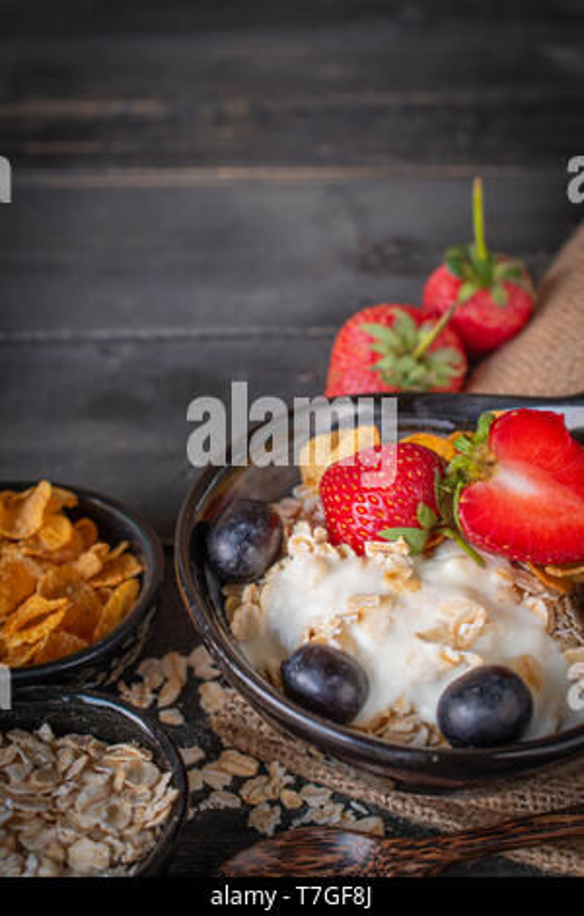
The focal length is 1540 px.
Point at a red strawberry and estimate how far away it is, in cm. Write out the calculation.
Location: (479, 291)
Edges: (475, 180), (489, 351)
Apparent size = √((489 − 475)² + (351 − 180)²) = 172 px
Real size ≈ 4.8 cm
Distance from the camera = focal length × real size ÷ apparent size = 1540 × 4.8 ÷ 172 = 43.0 cm
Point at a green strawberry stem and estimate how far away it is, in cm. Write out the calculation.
Location: (479, 221)
Edges: (475, 178), (481, 260)
Apparent size = √((481 − 475)² + (260 − 178)²) = 82 px
Real size ≈ 2.3 cm
Distance from the camera = focal length × real size ÷ apparent size = 1540 × 2.3 ÷ 82 = 43.2 cm
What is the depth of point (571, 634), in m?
0.304
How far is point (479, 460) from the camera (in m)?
0.307
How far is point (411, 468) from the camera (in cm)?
31.3
